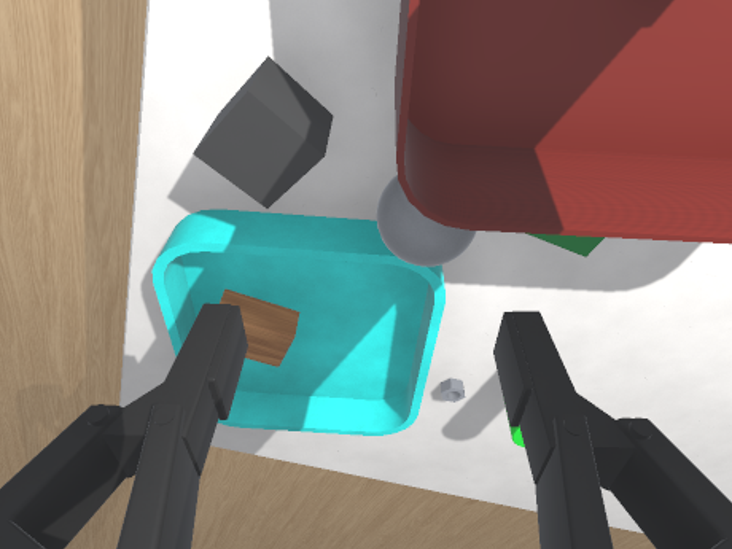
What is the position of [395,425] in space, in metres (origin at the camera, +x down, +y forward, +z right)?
(0.127, 0.414, 0.025)

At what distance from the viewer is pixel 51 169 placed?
132.3cm

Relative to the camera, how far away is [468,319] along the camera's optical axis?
1.196 ft

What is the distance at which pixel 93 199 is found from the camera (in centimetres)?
139.0

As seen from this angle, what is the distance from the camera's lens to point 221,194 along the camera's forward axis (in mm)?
294

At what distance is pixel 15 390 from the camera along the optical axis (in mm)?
2112

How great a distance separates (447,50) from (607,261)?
18.5 cm

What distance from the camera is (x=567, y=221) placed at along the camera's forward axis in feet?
0.693

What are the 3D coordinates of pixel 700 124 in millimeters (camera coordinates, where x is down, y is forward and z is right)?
(-80, 247, 179)

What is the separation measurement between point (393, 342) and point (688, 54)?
263mm

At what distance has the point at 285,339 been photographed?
342 millimetres

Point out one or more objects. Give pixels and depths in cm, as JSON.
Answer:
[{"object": "block", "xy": [264, 327], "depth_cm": 33.8}, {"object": "bin", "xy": [630, 69], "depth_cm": 22.8}, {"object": "tray", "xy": [336, 320], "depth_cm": 36.7}, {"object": "ball", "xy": [417, 231], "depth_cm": 23.9}, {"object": "cube", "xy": [266, 136], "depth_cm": 21.6}]

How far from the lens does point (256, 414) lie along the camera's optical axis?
1.389ft

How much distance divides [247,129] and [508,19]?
5.21 inches
